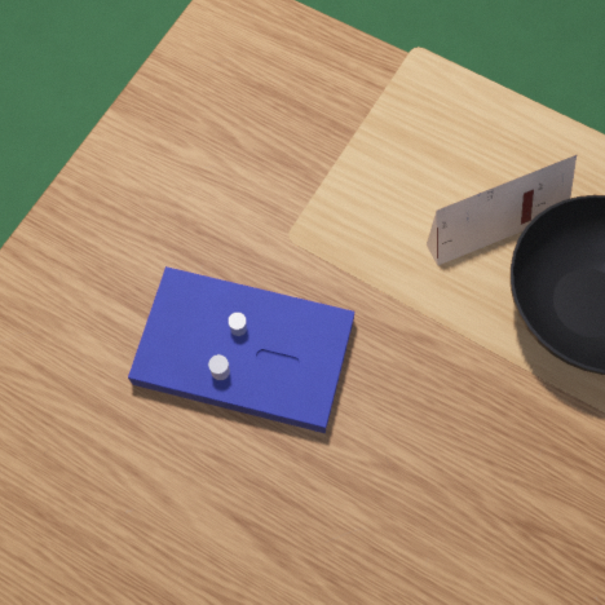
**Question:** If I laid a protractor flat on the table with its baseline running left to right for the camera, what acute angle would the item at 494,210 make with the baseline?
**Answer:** About 23°.

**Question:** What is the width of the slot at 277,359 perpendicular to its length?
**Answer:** About 1.3cm.

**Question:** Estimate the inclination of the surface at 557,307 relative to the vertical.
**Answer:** About 87°.

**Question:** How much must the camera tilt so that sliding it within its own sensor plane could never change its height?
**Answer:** About 21°.

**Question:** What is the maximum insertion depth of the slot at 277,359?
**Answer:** About 0.3cm.

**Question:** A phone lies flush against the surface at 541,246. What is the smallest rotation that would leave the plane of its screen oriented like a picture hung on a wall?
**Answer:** About 41°.

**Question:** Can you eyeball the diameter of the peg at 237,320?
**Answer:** About 1.7cm.

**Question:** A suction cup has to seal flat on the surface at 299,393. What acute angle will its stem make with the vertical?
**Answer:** About 0°.

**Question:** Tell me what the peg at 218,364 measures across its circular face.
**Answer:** About 1.9cm.

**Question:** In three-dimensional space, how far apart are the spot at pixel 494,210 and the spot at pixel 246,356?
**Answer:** About 29.4cm.

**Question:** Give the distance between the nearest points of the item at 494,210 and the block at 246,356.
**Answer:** About 10.8cm.

